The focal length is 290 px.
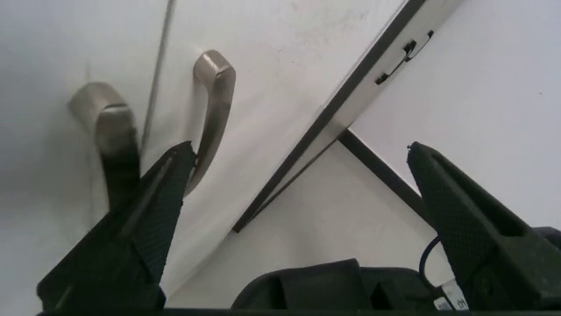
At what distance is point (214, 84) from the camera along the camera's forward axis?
130 millimetres

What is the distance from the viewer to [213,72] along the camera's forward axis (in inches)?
5.03

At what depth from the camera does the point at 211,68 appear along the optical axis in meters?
0.128
